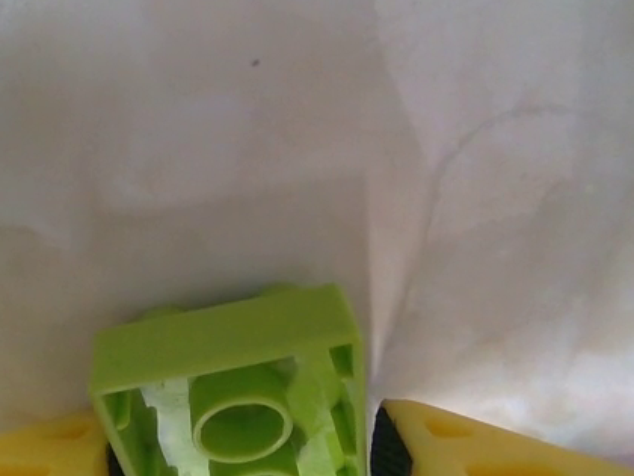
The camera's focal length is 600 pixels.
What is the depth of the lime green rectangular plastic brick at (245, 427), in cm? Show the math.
Actual size ≈ 3.2 cm
Endpoints: (107, 430), (365, 425)
Apparent size = √((365 − 107)² + (430 − 425)²) = 258 px
Distance = focal length × actual size ÷ apparent size = 600 × 3.2 ÷ 258 = 7.4 cm
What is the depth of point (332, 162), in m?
0.07
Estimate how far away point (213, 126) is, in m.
0.07
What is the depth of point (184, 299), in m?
0.08
